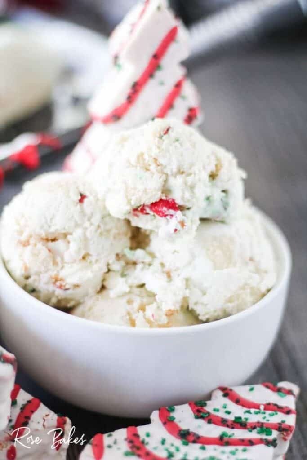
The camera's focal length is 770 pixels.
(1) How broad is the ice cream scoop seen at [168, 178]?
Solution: ~57 mm.
